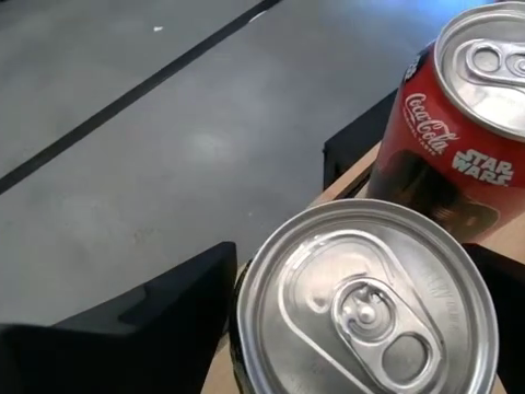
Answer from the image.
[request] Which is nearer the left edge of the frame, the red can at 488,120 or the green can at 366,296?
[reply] the green can
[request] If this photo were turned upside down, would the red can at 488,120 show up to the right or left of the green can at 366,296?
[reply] left
